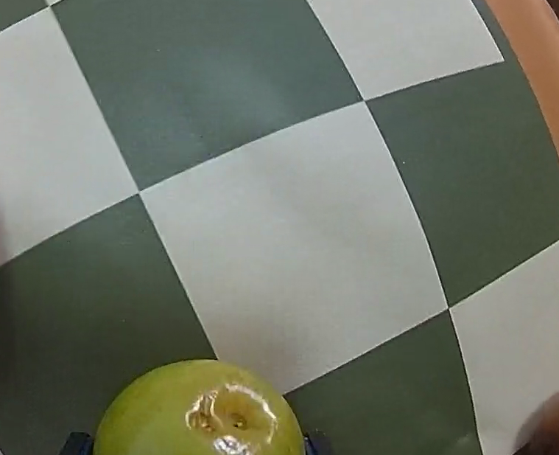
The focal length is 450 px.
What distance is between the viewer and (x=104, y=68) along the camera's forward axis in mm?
128

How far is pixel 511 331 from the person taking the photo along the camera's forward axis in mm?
156

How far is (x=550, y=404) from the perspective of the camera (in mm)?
161

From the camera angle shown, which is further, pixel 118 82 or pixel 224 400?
pixel 118 82

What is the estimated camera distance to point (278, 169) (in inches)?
5.43

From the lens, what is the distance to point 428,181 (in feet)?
0.49

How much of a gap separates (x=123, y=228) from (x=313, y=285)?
0.196 feet

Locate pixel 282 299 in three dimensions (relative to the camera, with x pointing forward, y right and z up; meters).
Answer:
(0.136, 0.001, -0.022)

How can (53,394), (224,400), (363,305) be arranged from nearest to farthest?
1. (224,400)
2. (53,394)
3. (363,305)

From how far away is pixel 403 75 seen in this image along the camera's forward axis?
150 mm

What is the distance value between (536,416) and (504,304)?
54 mm

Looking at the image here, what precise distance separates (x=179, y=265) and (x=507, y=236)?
0.12 metres

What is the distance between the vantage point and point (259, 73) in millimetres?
139

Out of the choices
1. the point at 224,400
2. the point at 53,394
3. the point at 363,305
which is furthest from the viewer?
the point at 363,305

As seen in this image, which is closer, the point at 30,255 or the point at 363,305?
the point at 30,255

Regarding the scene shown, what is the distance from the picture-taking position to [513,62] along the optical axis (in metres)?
0.16

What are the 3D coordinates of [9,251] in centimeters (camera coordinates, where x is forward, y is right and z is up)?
(11.8, -8.0, -0.5)

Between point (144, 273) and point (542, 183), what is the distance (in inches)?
6.13

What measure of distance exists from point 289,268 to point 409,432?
7.3cm

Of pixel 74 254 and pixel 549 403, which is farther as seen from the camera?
pixel 549 403

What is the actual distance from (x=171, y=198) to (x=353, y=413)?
90 mm

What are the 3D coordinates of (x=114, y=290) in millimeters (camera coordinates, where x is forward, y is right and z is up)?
(125, -48, -18)

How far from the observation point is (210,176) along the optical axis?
0.437ft
